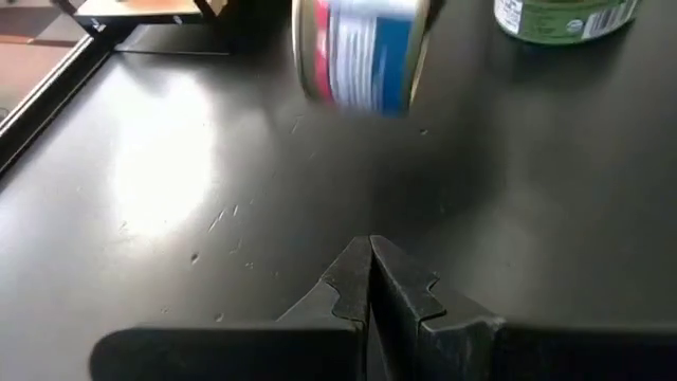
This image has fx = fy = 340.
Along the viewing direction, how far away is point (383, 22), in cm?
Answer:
12.4
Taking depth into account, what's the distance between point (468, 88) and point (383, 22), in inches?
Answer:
4.5
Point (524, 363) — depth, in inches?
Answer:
1.4
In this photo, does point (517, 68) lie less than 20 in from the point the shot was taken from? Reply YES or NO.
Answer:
YES
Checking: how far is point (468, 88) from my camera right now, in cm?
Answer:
21.7
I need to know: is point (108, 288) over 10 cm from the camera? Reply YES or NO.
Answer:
YES
